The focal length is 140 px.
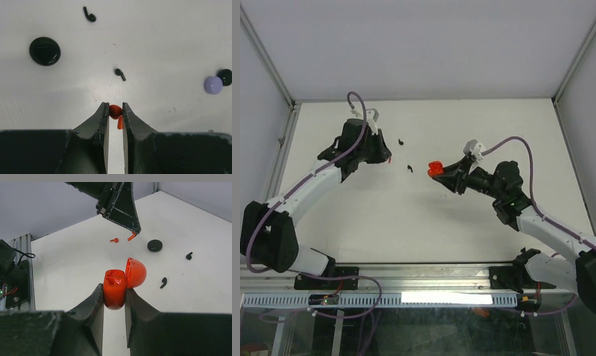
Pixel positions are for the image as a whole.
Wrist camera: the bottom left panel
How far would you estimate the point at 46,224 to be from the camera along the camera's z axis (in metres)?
0.691

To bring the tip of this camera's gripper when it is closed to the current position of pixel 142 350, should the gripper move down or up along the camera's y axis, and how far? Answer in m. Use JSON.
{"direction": "down", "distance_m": 0.019}

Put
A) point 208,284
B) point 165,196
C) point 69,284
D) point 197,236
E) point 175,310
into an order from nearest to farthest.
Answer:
point 175,310 < point 208,284 < point 69,284 < point 197,236 < point 165,196

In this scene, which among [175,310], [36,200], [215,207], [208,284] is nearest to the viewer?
[175,310]

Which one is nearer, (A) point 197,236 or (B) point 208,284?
(B) point 208,284

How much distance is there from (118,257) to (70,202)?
0.412 meters

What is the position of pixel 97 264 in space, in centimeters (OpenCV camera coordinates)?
(-6.2, -1.9, 46.8)

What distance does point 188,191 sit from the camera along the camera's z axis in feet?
2.044

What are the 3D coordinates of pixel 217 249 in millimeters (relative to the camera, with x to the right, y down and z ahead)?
(308, -62, 427)

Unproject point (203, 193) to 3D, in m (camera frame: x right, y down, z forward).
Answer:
(0.350, -0.309, 0.561)

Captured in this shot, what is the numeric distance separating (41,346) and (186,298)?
0.369 metres

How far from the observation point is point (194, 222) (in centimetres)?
53.1

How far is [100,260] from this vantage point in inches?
18.87

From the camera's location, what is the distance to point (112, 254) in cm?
48.7

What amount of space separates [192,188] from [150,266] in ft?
1.432

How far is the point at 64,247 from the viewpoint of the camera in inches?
21.95

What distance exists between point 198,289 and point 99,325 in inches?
13.36

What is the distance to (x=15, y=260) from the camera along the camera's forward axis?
0.551m

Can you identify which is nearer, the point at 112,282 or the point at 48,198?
the point at 112,282

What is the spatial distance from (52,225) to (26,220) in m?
0.109

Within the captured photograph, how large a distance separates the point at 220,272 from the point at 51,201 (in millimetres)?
706

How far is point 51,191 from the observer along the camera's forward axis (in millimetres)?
610

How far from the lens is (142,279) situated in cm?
12.7

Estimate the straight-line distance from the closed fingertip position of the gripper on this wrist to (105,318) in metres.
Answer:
0.221

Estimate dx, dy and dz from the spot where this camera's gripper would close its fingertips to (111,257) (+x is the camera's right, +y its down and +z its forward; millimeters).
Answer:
(-17, -61, 330)

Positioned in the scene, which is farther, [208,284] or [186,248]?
[186,248]

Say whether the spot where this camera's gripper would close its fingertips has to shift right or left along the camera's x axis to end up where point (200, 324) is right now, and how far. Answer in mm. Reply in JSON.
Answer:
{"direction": "right", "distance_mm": 21}
